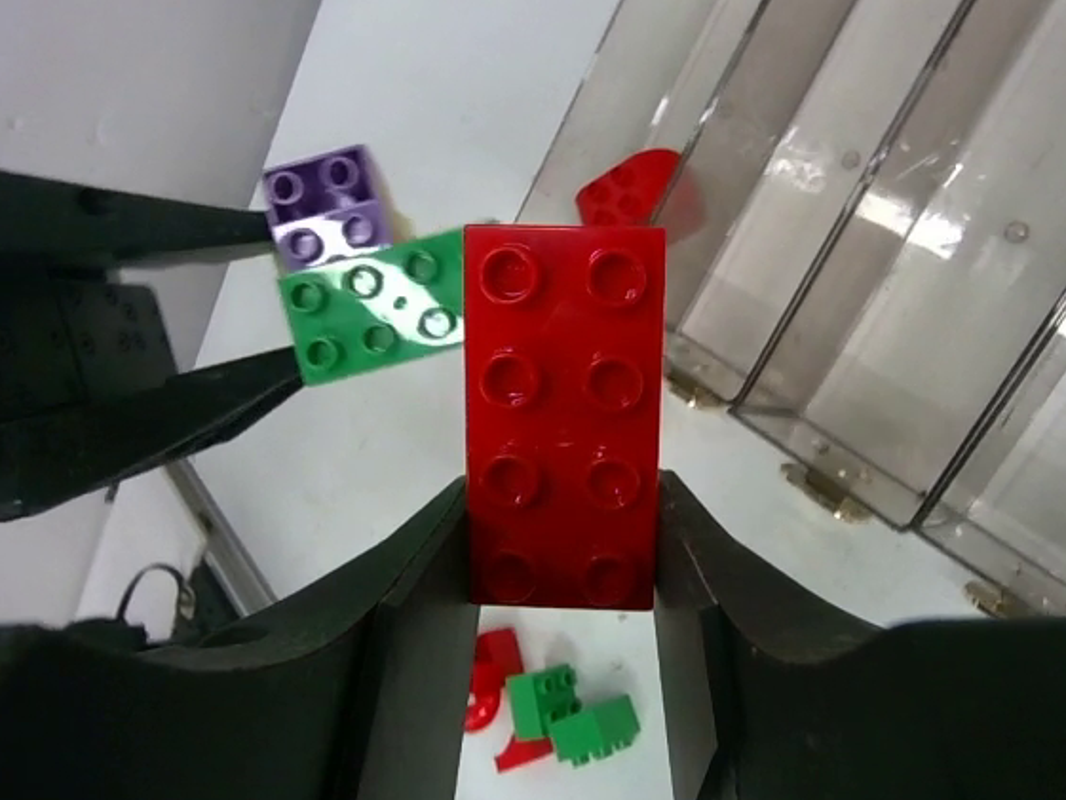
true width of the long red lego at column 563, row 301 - 3.0 cm
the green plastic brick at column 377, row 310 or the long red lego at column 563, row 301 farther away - the green plastic brick
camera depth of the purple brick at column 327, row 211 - 22.0 cm
